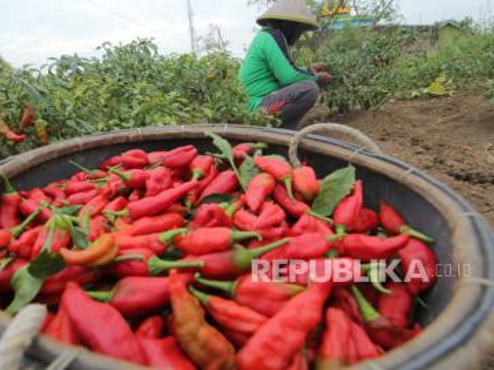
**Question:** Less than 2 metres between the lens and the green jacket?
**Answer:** nope

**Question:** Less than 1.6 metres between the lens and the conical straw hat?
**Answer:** nope

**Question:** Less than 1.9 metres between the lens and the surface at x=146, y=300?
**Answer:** yep

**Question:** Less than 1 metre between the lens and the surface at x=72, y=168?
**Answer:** nope

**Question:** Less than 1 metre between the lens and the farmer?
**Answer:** nope

